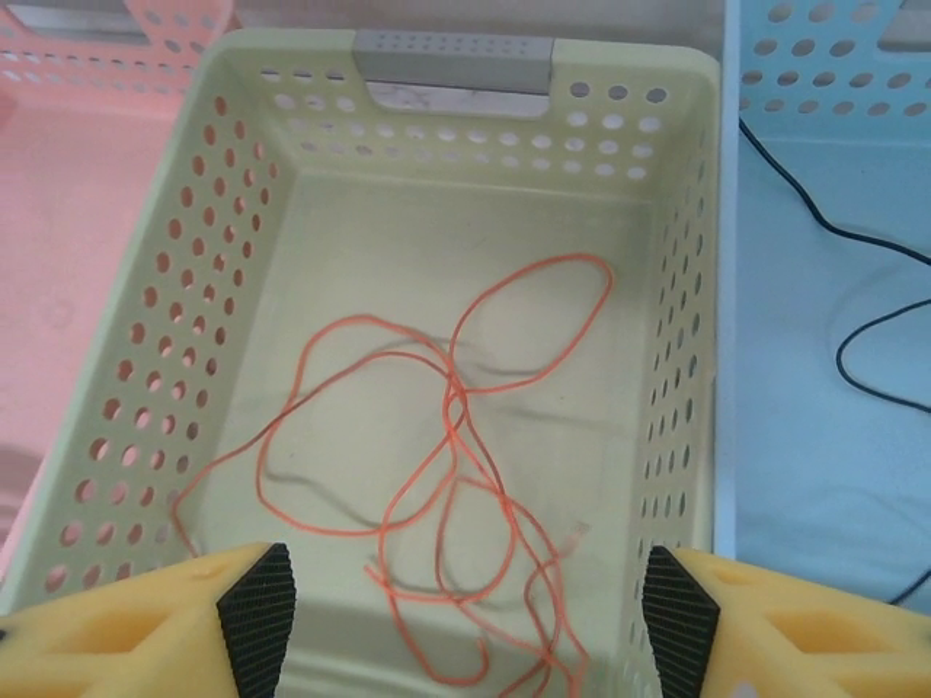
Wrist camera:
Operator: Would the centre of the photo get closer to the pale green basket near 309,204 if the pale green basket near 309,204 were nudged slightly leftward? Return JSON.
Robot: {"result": "no"}
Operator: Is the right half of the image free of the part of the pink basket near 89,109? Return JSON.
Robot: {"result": "yes"}
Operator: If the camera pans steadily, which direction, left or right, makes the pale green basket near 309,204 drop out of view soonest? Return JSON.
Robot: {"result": "right"}
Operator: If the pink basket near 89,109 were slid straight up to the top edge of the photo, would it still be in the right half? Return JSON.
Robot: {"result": "no"}
